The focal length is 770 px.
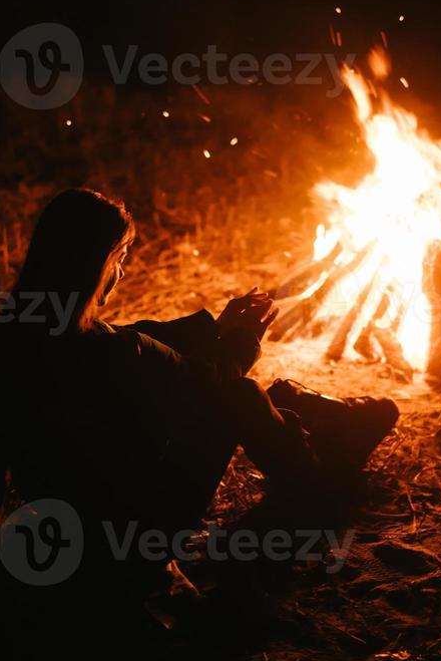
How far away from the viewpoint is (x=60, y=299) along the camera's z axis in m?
2.58

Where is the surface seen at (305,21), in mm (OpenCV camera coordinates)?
(1169, -4262, 10550)

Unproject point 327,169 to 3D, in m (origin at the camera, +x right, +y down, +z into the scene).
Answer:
(1.06, -1.60, 7.61)

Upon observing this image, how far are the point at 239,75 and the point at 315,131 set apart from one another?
1.88 meters

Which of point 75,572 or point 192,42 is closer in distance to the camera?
point 75,572

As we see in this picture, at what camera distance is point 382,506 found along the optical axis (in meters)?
3.65

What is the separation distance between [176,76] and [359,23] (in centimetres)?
255

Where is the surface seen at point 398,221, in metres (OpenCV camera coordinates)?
(1.23, -0.76, 5.30)

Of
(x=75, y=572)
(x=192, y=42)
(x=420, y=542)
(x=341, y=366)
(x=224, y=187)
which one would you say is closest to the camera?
(x=75, y=572)

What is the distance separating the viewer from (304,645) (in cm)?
290

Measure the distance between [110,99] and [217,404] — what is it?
22.6 ft

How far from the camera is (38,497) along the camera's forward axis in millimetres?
2821

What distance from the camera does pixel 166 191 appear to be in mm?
7404

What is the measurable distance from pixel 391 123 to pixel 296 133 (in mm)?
2845

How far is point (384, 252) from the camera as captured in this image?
5.28 m

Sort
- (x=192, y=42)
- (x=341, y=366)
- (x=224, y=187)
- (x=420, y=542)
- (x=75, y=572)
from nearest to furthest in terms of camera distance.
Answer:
(x=75, y=572), (x=420, y=542), (x=341, y=366), (x=224, y=187), (x=192, y=42)

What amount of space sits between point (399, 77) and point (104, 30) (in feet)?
13.9

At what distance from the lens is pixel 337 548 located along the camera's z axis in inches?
133

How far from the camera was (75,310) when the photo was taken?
261 centimetres

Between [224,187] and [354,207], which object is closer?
[354,207]

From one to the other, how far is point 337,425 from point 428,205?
2.16 metres

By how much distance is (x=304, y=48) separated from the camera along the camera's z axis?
10176 mm
